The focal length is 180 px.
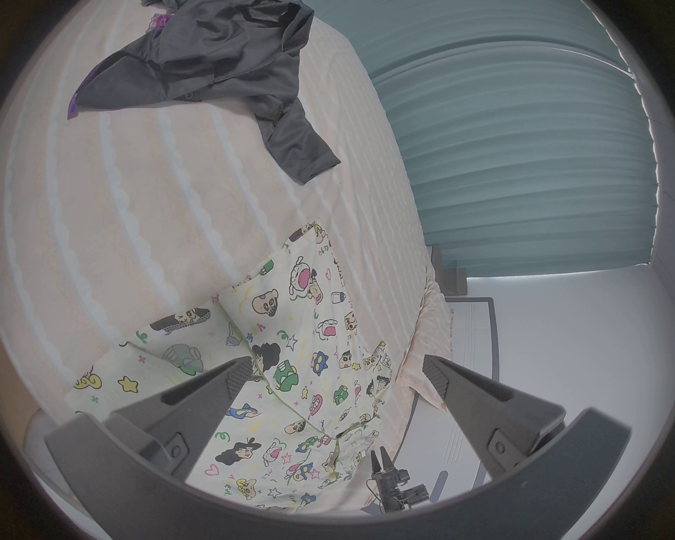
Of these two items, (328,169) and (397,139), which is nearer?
(328,169)

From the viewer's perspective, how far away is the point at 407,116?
98.8 centimetres

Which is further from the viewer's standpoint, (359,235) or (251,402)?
(359,235)

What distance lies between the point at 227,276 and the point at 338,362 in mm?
271

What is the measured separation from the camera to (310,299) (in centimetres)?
30.9

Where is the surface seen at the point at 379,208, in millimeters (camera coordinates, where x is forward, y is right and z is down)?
(579, 143, -205)

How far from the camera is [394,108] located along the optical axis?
38.87 inches

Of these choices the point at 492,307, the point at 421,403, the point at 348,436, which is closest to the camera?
the point at 348,436

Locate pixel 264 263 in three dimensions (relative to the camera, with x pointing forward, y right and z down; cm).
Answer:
(24.4, -10.0, -1.0)

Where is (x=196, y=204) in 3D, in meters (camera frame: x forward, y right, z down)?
(0.175, -0.165, -0.078)

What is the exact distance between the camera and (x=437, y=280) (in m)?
1.385

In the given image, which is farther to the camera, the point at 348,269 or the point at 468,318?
the point at 468,318

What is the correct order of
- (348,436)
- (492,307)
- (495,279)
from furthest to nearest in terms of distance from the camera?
(495,279) > (492,307) > (348,436)

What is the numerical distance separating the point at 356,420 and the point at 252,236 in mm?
479

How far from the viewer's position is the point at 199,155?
17.3cm

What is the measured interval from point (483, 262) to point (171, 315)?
6.268 feet

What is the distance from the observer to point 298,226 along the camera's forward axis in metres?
0.300

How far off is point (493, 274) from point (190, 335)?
192.2 cm

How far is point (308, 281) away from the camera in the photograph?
0.291 metres

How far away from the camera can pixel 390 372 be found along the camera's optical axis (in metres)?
0.517

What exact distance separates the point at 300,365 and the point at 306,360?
0.015 meters

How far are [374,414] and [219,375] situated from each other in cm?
54.3

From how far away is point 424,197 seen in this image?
128.1cm
